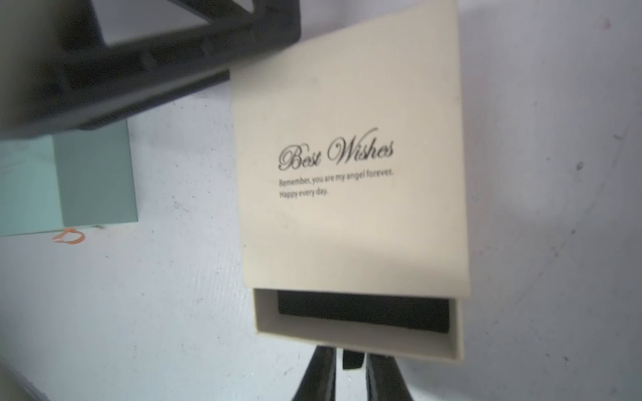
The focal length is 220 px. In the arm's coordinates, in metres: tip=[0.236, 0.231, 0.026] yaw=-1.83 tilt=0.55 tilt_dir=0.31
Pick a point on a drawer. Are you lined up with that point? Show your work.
Drawer: pixel (347, 338)
Spot straight below the gripper: (344, 317)
Gap right in the picture ≈ 0.008 m
Gap up in the picture ≈ 0.006 m (measured in the arm's xy plane; from this camera angle, the point appears below the landing spot)
Picture right, in the arm's axes = (cos(yaw), sin(yaw)) = (cos(-1.83), sin(-1.83)) = (-0.256, -0.967)
Picture up, in the arm's axes = (-sin(yaw), cos(yaw)) = (0.967, -0.256)
Move = gap right × picture right + gap up × picture up = 0.008 × (-0.256, -0.967) + 0.006 × (0.967, -0.256) = (0.004, -0.009) m
Target = tip + move = (0.236, 0.231) + (0.004, -0.009) = (0.240, 0.222) m
Distance to move = √(0.004² + (-0.009)²) = 0.010 m
Lined up (within 0.02 m)? 0.010 < 0.02, so yes
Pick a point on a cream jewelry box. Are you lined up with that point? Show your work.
Cream jewelry box: pixel (347, 155)
Spot straight below the gripper: (344, 317)
Gap right in the picture ≈ 0.008 m
Gap up in the picture ≈ 0.066 m
Picture right, in the arm's axes = (cos(yaw), sin(yaw)) = (cos(-1.83), sin(-1.83)) = (-0.256, -0.967)
Picture up, in the arm's axes = (-sin(yaw), cos(yaw)) = (0.967, -0.256)
Move = gap right × picture right + gap up × picture up = 0.008 × (-0.256, -0.967) + 0.066 × (0.967, -0.256) = (0.062, -0.025) m
Target = tip + move = (0.236, 0.231) + (0.062, -0.025) = (0.298, 0.206) m
Distance to move = √(0.062² + (-0.025)²) = 0.067 m
Lined up (within 0.02 m)? 0.067 ≥ 0.02, so no
